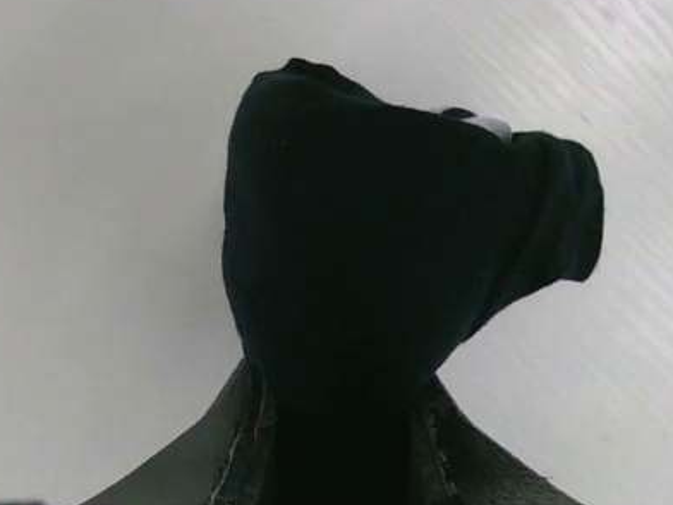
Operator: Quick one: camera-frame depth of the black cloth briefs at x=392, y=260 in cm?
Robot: It's 10.0cm away.
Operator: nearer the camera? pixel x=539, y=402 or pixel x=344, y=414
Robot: Pixel x=344, y=414 is nearer the lens.
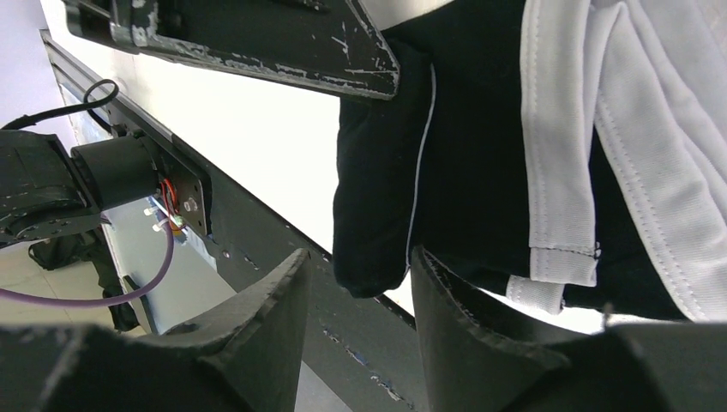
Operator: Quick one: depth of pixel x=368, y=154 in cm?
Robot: It's 14.2cm away.
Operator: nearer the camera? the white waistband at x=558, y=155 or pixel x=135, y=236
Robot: The white waistband at x=558, y=155 is nearer the lens.
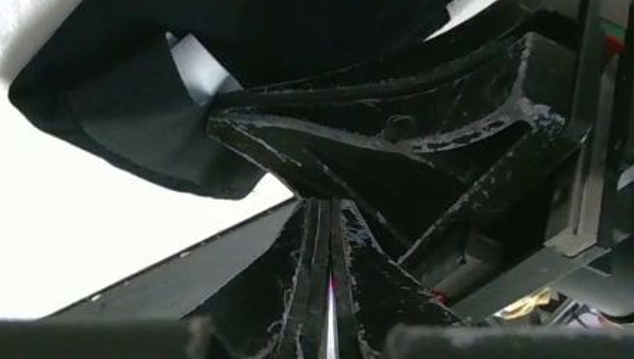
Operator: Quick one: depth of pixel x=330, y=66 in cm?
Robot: It's 22.5cm away.
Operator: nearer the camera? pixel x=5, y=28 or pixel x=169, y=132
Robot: Pixel x=5, y=28 is nearer the lens.
